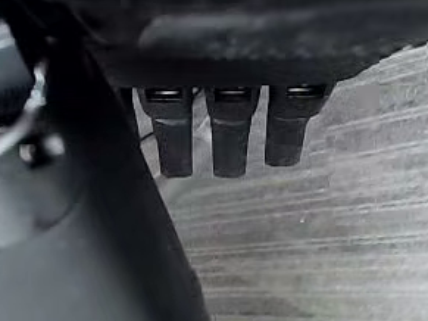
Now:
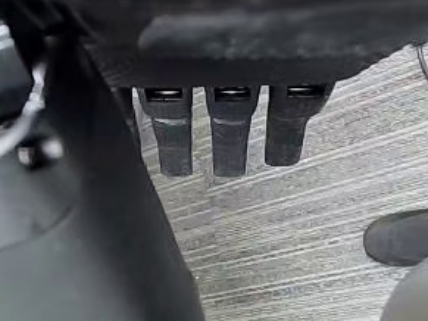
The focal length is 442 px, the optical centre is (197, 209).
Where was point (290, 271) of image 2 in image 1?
[412, 224]
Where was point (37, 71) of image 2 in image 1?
on the gripper
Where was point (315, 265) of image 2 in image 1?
out of view
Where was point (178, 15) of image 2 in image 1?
on the gripper
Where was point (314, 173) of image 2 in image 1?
out of view
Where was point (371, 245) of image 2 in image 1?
out of view
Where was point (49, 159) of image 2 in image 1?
on the gripper
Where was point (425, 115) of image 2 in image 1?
out of view
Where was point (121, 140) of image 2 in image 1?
on the gripper
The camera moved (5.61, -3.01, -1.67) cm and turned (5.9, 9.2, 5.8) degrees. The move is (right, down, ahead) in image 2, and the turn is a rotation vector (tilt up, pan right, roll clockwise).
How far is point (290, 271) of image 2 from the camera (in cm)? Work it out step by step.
Same point in image 1: (412, 224)
Lens distortion: small
With the camera's turn undone = (412, 224) rotated by (-5.9, -9.2, -5.8) degrees = (334, 250)
Shift in x = 334 - 290 = 44 px
Pixels from centre = 334 - 197 = 137 px
Depth = (focal length × move right - pixels from centre × move ahead) / shift = (442 × 5.61 - 137 × (-1.67)) / 44 = (2479.62 - (-228.79)) / 44 = 2708.41 / 44 = 61.6 cm
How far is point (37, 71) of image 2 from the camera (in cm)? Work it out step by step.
Same point in image 1: it moves with the camera, so can't triangulate
Estimated depth ≈ 5.2 cm
